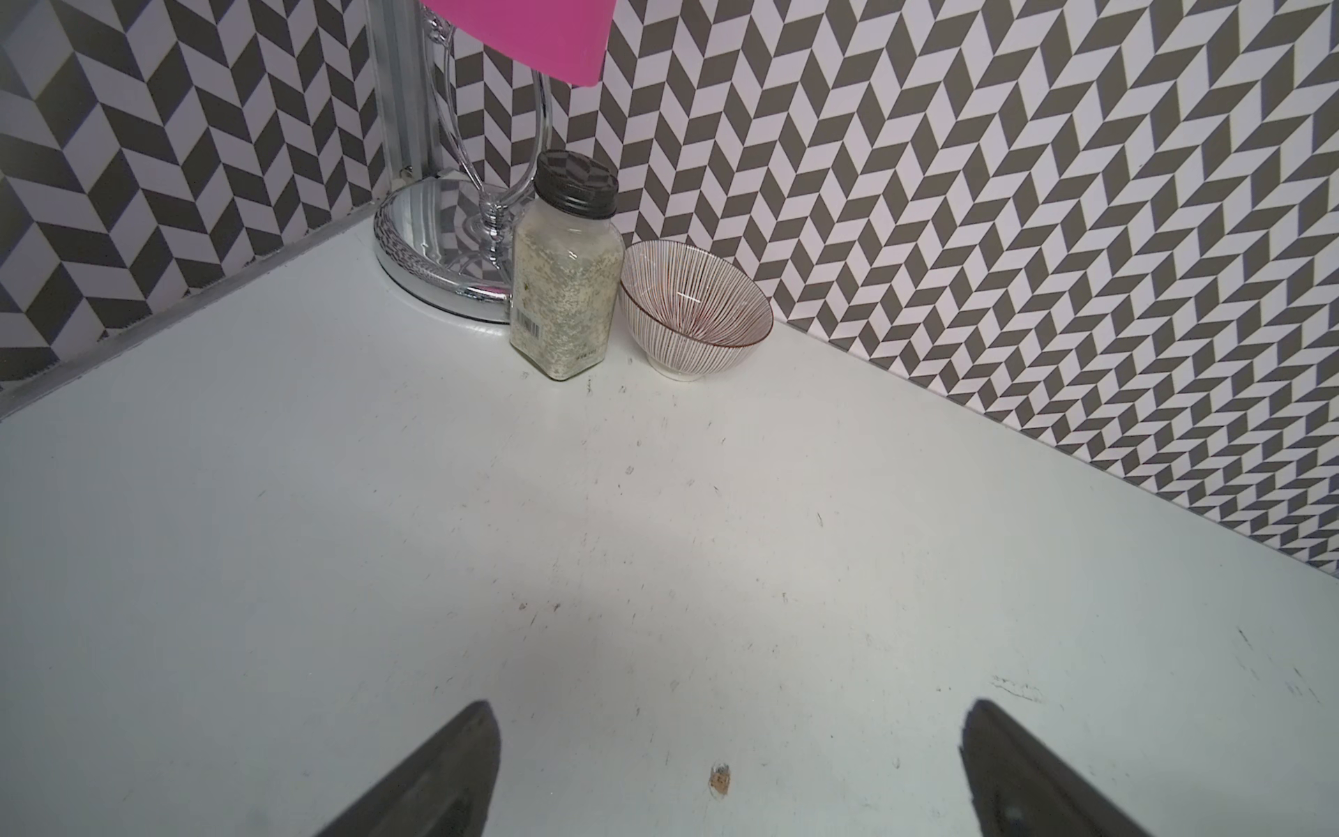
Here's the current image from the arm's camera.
1. Check whether the spice jar at pixel (569,242) measures more than 4 cm from side to side. Yes or no?
Yes.
2. What's the depth to the striped bowl at pixel (694,306)? Give it in cm. Tell me briefly.
Along the camera's viewing axis, the striped bowl at pixel (694,306) is 37.5 cm out.
